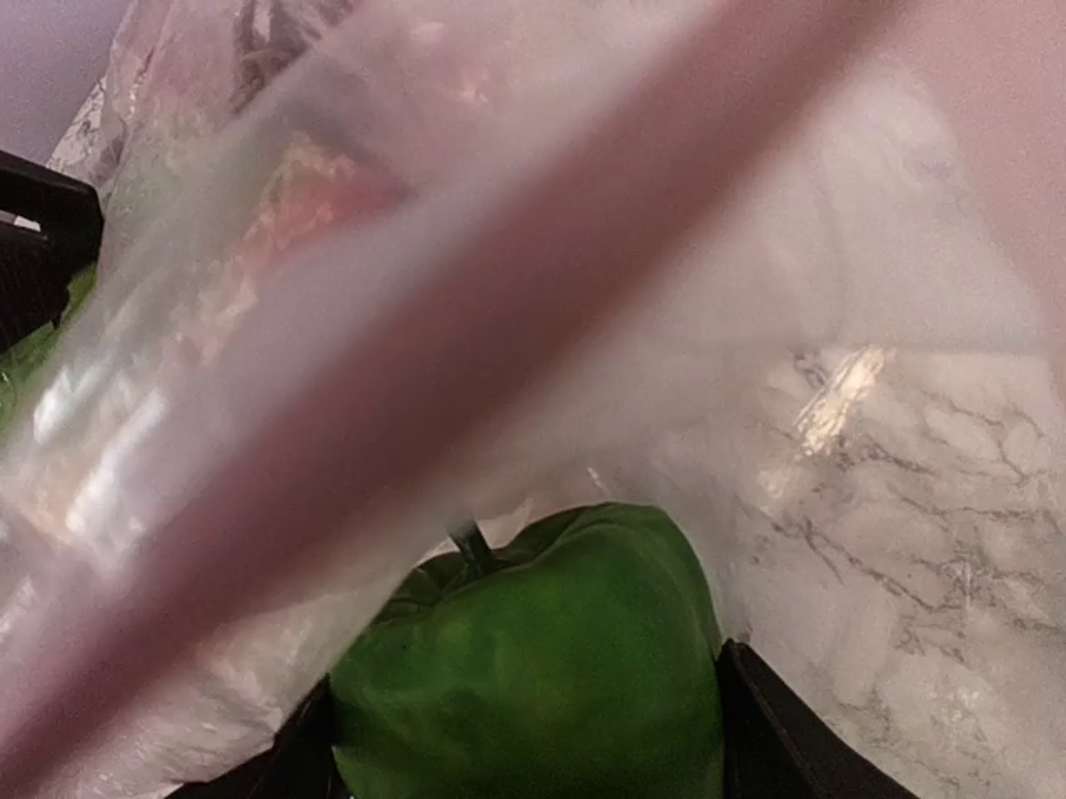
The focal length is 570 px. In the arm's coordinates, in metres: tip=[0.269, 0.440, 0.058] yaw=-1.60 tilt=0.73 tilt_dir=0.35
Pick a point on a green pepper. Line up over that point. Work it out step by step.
Green pepper: at (542, 669)
Spot straight below the gripper: (533, 681)
Offset right in the image ≈ 0.009 m
Offset up in the image ≈ 0.009 m
Image right, in the arm's axes = (cos(yaw), sin(yaw)) = (cos(-1.60), sin(-1.60)) = (-0.029, -1.000)
Image up, in the arm's axes = (-sin(yaw), cos(yaw)) = (1.000, -0.029)
Move = offset right × image right + offset up × image up = 0.009 × (-0.029, -1.000) + 0.009 × (1.000, -0.029) = (0.009, -0.009) m
Goal = tip + move = (0.269, 0.440) + (0.009, -0.009) = (0.278, 0.431) m
Distance to move = √(0.009² + (-0.009)²) = 0.013 m
Lined up before moving (within 0.02 m)? 0.013 < 0.02, so yes
